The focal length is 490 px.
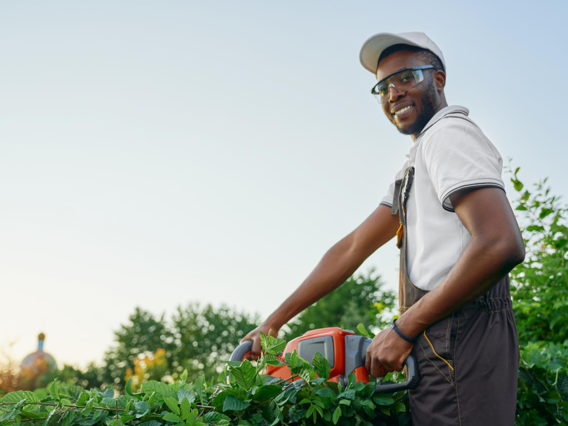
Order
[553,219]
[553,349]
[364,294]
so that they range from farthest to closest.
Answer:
[364,294] > [553,219] > [553,349]

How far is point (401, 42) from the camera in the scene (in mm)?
2443

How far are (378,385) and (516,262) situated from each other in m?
0.71

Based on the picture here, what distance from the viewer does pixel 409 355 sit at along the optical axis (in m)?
1.86

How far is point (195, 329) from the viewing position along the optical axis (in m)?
42.2

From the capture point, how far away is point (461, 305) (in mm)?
1715

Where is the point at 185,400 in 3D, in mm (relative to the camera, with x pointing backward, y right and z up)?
(-1520, -305, -582)

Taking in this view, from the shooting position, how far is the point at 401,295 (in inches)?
83.6

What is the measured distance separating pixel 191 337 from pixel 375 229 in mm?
41326

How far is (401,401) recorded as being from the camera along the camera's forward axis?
6.64 feet

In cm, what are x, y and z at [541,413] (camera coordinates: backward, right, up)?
(-248, 131, -102)

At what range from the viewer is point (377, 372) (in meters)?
1.93

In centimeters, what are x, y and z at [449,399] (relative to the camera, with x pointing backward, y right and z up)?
(-175, 59, -67)

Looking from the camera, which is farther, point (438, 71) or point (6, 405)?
point (438, 71)

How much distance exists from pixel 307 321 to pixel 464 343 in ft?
122

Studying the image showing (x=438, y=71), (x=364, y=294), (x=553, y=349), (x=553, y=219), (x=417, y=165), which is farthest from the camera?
(x=364, y=294)

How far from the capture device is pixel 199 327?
42434mm

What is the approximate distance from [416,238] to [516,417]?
1200mm

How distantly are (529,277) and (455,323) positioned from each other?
240cm

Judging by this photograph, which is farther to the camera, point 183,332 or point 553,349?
point 183,332

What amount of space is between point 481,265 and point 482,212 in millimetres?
186

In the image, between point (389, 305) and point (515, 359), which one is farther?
point (389, 305)

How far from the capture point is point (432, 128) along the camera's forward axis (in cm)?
202
